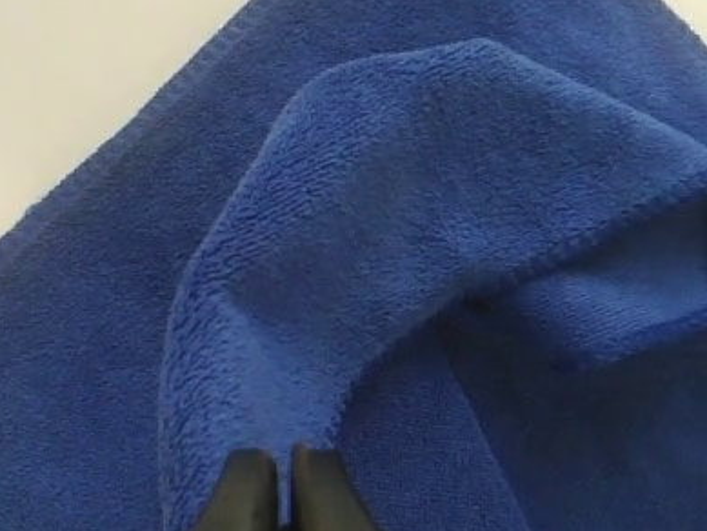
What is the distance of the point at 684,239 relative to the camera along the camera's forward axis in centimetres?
23.8

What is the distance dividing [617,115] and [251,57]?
0.329ft

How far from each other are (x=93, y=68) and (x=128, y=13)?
0.02 m

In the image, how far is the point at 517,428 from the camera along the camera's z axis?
9.62 inches

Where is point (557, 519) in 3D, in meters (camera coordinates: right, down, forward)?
(0.054, 0.067, 0.244)

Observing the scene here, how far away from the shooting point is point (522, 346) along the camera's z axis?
245 mm

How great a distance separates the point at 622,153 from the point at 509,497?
93 millimetres

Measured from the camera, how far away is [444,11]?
269 millimetres

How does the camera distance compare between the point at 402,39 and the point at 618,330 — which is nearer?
the point at 618,330

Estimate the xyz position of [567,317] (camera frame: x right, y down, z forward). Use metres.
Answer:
(0.053, 0.013, 0.229)

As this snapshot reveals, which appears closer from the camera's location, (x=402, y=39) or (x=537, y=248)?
(x=537, y=248)

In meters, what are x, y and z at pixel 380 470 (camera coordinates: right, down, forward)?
(0.007, 0.053, 0.233)

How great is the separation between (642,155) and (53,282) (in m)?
0.15

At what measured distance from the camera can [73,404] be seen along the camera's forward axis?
229 mm

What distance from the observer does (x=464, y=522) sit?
23.6cm

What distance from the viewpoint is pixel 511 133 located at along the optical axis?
0.22 meters

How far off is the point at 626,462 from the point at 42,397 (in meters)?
0.16

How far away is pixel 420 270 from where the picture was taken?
21.6 cm

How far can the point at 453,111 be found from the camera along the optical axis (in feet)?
0.70

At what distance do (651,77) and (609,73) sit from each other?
12 mm
